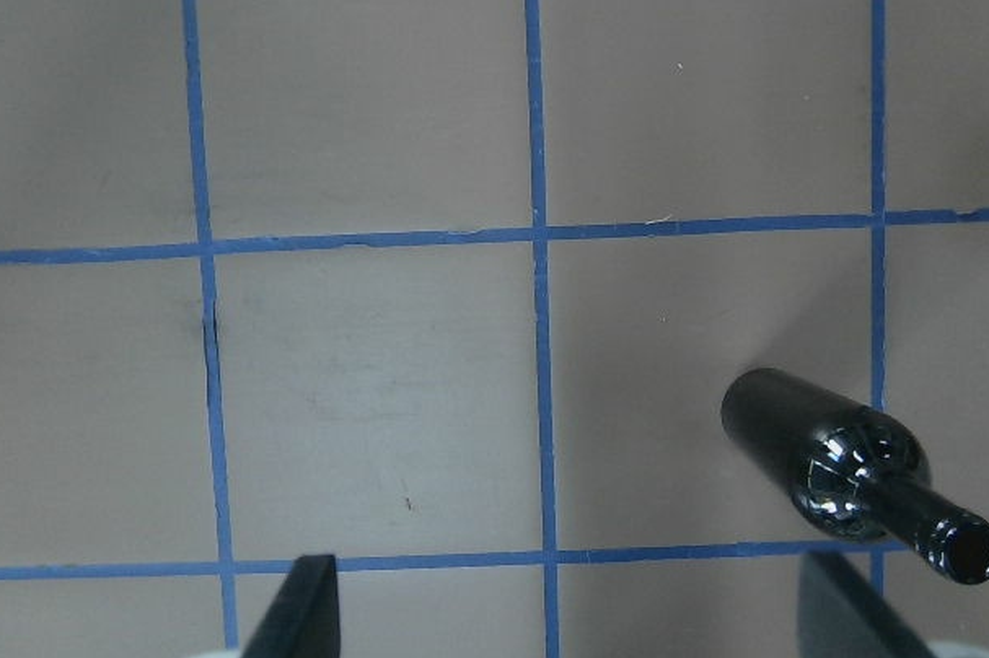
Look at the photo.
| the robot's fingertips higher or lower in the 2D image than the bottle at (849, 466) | Lower. |
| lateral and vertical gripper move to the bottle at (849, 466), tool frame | Right: 0.16 m, then down: 0.05 m. |
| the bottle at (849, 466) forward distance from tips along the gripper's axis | 0.21 m. |
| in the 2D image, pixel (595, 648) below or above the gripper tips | Below. |
